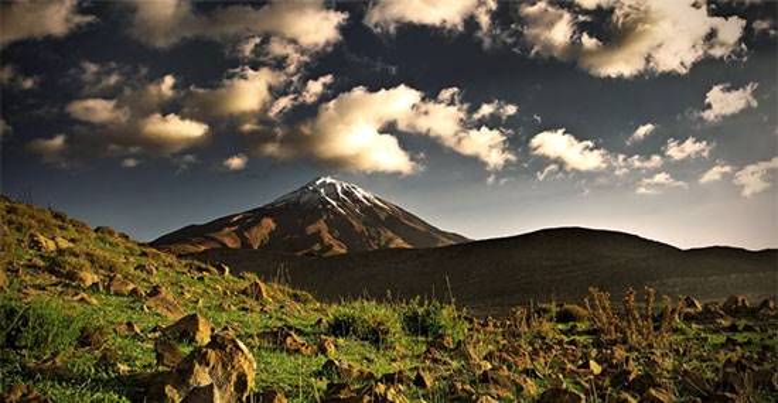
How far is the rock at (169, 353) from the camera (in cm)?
464.1
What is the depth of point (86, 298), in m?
7.70
